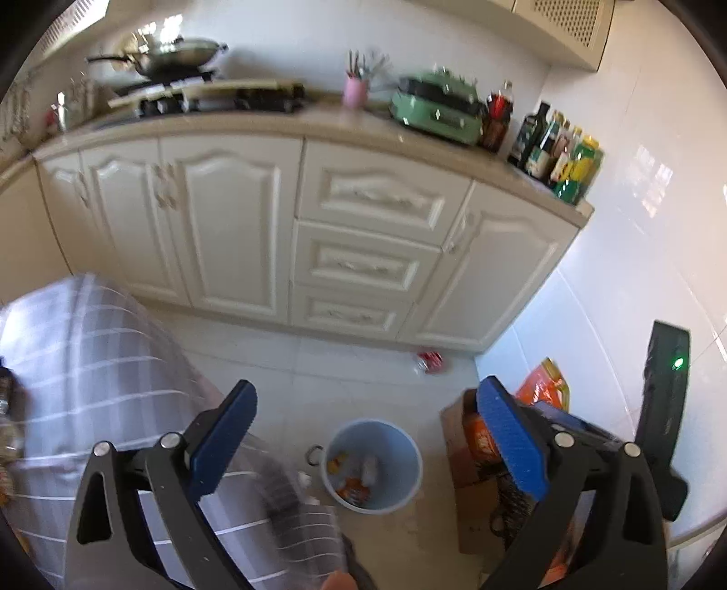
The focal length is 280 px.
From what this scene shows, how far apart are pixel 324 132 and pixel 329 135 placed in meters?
0.01

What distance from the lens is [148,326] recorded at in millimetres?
242

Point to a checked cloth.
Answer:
(91, 363)

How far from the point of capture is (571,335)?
0.67m

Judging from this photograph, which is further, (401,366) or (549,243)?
(401,366)

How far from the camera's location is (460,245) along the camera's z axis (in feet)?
2.43

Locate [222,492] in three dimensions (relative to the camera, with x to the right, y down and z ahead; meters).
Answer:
(-0.094, 0.124, 0.135)

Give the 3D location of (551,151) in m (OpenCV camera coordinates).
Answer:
(0.578, -0.473, 0.632)

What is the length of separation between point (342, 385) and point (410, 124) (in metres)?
0.89

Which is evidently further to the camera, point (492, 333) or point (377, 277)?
point (492, 333)

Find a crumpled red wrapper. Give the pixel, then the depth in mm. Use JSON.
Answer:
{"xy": [430, 361], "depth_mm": 1101}

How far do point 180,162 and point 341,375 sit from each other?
887 mm

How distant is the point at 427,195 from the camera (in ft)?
2.09

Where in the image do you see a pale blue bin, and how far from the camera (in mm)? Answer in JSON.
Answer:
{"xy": [405, 477], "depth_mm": 628}

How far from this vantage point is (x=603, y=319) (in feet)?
1.83

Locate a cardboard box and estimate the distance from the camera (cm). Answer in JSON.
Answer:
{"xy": [455, 436], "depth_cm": 82.4}

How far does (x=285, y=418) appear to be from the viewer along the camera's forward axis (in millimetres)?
856

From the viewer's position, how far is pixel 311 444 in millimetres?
815

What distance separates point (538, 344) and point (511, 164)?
613mm

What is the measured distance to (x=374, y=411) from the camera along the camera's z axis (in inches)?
37.37
